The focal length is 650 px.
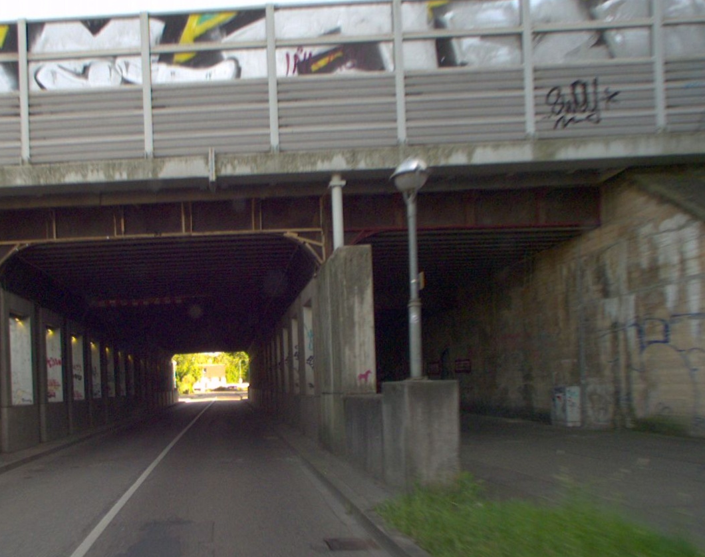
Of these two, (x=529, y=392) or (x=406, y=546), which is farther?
(x=529, y=392)

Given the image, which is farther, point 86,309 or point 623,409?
point 86,309

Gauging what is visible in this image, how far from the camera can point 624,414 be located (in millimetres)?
15163

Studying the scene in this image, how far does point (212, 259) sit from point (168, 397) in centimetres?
3841

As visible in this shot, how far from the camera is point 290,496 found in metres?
8.63

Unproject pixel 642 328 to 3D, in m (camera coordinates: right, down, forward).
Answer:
(5.61, 1.12, 14.74)

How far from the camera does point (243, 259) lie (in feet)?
57.3

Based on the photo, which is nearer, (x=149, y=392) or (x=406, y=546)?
(x=406, y=546)

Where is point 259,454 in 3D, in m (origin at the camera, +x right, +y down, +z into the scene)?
(-2.06, 3.75, 13.64)

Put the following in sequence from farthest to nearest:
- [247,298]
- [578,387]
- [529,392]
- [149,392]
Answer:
[149,392] > [247,298] > [529,392] > [578,387]

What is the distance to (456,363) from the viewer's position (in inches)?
986

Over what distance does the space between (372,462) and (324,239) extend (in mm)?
6779

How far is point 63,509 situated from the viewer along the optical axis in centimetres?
750

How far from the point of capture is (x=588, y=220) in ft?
53.2

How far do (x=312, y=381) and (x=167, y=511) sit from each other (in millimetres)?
9679

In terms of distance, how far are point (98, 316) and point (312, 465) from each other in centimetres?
1593

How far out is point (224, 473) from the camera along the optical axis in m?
10.7

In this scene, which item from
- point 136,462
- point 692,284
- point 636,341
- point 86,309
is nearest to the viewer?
point 136,462

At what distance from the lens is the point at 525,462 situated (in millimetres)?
10472

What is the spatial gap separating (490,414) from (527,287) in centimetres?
411

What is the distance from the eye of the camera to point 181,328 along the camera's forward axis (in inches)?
1311

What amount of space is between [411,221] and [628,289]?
27.4 feet

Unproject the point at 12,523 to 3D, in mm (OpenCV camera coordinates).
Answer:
(-3997, 2801, 6650)
